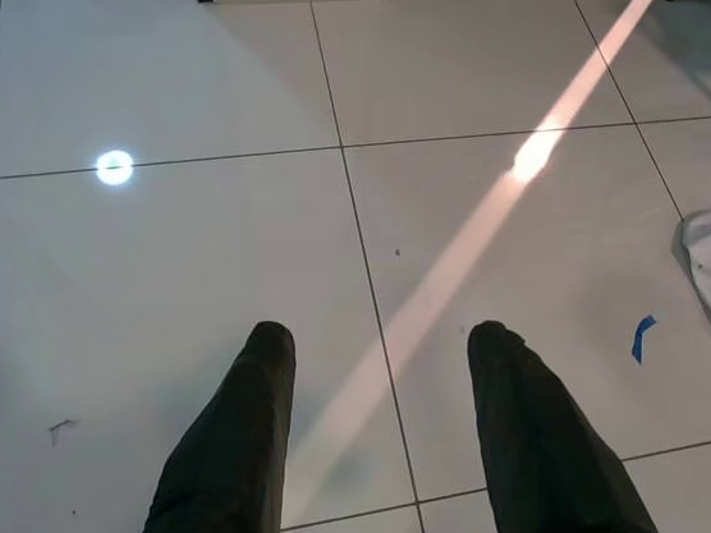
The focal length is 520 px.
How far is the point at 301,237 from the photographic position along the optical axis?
2.619 ft

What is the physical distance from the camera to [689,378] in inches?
30.60

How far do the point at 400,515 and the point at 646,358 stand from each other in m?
0.444

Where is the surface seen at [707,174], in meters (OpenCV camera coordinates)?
(0.634, -0.166, 0.939)

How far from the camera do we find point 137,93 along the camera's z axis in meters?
0.859

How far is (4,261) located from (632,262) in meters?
0.960

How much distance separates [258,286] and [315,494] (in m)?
0.297

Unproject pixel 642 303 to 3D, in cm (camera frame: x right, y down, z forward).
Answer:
(45.5, 5.9, 82.0)

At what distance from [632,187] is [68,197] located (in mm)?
932

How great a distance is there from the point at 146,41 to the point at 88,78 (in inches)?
4.81

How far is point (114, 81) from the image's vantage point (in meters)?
0.862

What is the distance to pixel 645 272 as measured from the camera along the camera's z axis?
0.843m

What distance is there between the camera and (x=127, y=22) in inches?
35.96

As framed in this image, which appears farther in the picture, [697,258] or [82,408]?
[697,258]

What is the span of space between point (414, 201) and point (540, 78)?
381 mm

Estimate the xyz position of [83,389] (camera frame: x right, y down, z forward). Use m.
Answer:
(-0.356, 0.161, 0.659)

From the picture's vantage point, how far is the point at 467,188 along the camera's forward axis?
0.868 m

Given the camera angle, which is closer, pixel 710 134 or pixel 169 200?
pixel 169 200

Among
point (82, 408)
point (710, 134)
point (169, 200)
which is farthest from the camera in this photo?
point (710, 134)

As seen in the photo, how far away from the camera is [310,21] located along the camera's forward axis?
3.194 feet

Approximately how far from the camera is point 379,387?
715mm

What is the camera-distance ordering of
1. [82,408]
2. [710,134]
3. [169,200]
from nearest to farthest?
[82,408], [169,200], [710,134]

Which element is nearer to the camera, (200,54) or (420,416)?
(420,416)
